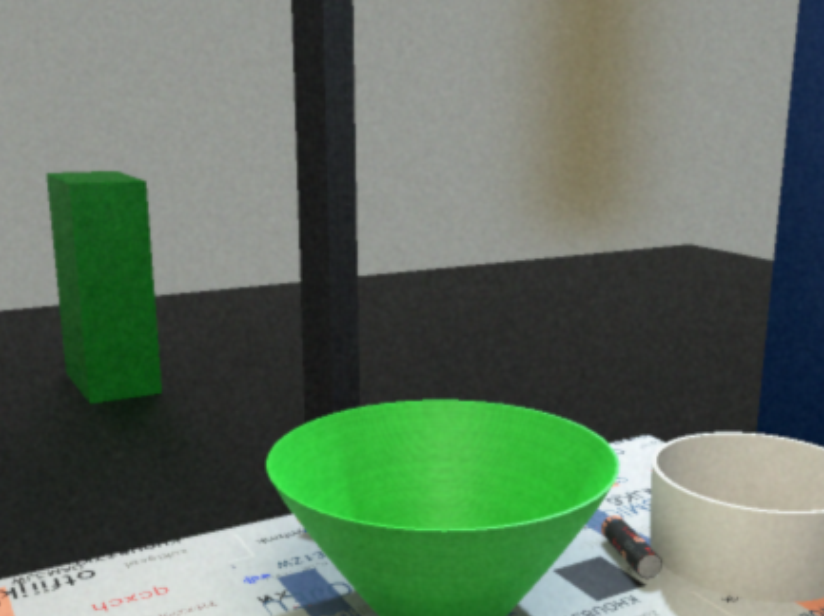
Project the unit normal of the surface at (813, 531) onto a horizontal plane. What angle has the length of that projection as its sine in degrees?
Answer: 89 deg
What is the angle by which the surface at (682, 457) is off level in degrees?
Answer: 89 deg
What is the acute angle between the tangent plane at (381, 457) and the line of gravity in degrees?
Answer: 31 deg
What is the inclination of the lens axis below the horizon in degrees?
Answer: 13 deg
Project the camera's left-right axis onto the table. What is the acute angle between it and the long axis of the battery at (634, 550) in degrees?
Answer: 78 deg
